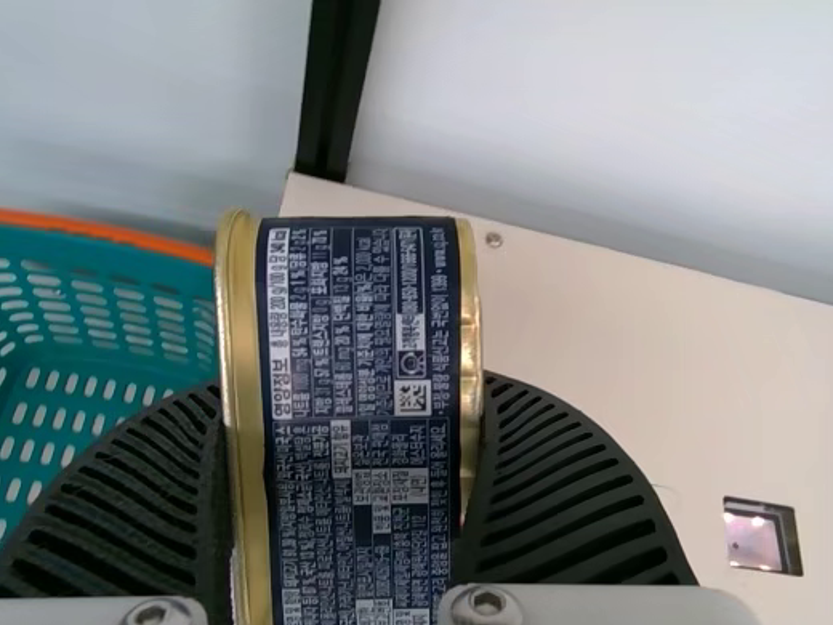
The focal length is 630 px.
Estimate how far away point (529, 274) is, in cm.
50.9
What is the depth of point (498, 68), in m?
0.45
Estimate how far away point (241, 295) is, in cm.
11.0
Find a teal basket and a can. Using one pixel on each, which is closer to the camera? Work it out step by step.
Teal basket: pixel (36, 337), depth ≈ 59.4 cm
Can: pixel (351, 316), depth ≈ 11.1 cm
Compare the depths: 11.1 < 59.4
Closer: can
